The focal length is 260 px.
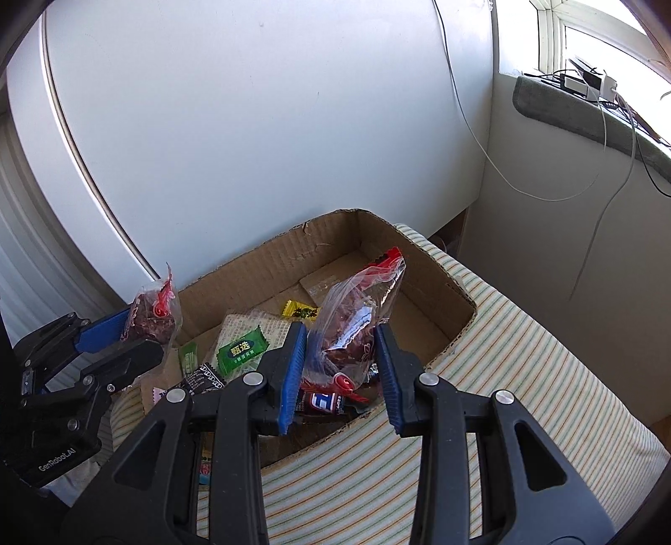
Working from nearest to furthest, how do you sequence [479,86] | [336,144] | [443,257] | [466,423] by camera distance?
[466,423], [336,144], [443,257], [479,86]

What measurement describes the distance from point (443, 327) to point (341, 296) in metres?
0.137

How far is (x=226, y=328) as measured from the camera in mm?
207

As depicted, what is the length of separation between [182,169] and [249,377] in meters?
0.174

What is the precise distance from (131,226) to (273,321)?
14.7 cm

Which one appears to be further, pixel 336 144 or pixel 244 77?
pixel 336 144

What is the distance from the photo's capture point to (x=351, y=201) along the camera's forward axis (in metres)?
0.307

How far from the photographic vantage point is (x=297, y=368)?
0.091 meters

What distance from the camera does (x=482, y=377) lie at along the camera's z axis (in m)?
0.181

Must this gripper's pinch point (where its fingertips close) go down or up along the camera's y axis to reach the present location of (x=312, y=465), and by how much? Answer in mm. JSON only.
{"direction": "down", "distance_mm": 117}

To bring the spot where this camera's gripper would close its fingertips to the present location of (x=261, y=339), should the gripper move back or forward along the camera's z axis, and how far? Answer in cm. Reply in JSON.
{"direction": "forward", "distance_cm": 5.6}

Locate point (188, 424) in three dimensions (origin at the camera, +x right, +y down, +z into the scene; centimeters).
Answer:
(-4.4, 4.7, 5.6)

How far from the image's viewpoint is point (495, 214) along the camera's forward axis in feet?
1.724

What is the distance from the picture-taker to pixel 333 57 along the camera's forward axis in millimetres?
185

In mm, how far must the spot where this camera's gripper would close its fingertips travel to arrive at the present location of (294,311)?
125

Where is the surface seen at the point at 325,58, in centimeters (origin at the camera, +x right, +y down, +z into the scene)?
(-1.1, -19.0, 18.3)

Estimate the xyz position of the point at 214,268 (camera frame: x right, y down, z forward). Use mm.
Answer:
(-121, 3, 237)

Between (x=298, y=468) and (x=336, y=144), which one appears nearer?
(x=298, y=468)

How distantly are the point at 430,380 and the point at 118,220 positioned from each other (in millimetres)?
231

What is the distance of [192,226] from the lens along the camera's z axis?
0.657 ft

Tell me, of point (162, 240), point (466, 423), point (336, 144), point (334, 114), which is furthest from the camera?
point (336, 144)

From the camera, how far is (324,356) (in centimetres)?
9.9

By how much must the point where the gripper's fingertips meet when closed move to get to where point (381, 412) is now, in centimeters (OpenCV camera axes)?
(3.4, 8.0, 5.0)

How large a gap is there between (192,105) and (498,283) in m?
0.737

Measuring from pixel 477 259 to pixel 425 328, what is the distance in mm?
530

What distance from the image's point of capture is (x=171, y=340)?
117mm

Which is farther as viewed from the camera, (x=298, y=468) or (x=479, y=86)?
(x=479, y=86)
